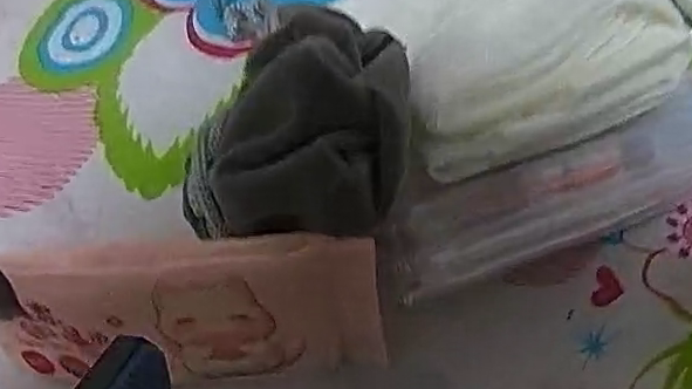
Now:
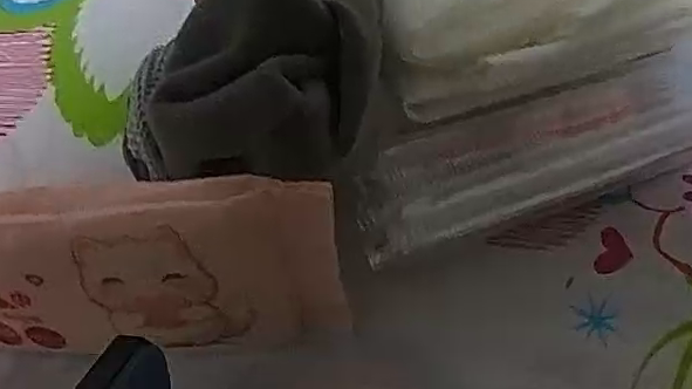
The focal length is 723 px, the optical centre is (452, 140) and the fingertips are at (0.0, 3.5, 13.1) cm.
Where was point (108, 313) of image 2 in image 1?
[178, 348]
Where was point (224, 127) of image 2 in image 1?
[283, 193]
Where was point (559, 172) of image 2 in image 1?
[562, 222]
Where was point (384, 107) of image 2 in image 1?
[414, 171]
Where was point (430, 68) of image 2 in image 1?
[450, 136]
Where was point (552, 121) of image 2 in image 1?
[555, 177]
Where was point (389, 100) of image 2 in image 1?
[417, 165]
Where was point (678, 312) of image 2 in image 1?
[664, 337]
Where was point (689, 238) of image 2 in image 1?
[672, 274]
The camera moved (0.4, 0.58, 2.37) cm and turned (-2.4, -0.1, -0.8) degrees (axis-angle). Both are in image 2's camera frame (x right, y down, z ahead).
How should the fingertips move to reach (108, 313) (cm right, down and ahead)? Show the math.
Match in image 1: (178, 348)
Lens distortion: too large to triangulate
Estimated depth ~ 11.4 cm
Right of the camera ~ -6.1 cm
Down from the camera ~ 3.0 cm
From the fingertips = (right, down, depth) - fingertips = (-6.1, 3.0, 11.4) - (0.0, 3.5, 13.1) = (-6.1, -0.5, -1.7) cm
Between the fingers? no
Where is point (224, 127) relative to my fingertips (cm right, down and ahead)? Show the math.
Match in image 1: (283, 193)
Lens distortion: small
Corrected for the turn = (283, 193) rotated by (2.4, 0.1, 0.8) degrees = (284, 160)
Disparity in x = 284 - 224 = 60 px
Pixels from centre = 284 - 452 = -168 px
Depth = (focal length * move right - pixels from centre * move ahead) / disparity = (723 * 0.4 - (-168) * 2.37) / 60 = (289.2 - (-398.16)) / 60 = 687.36 / 60 = 11.5 cm
Right of the camera = (x - centre x) * depth / focal length = (224 - 452) * 11.5 / 723 = -3.6 cm
Down from the camera = (y - centre y) * depth / focal length = (127 - 140) * 11.5 / 723 = -0.2 cm
From the fingertips = (right, down, depth) - fingertips = (-3.6, -0.2, 11.5) - (0.0, 3.5, 13.1) = (-3.6, -3.7, -1.6) cm
Between the fingers? no
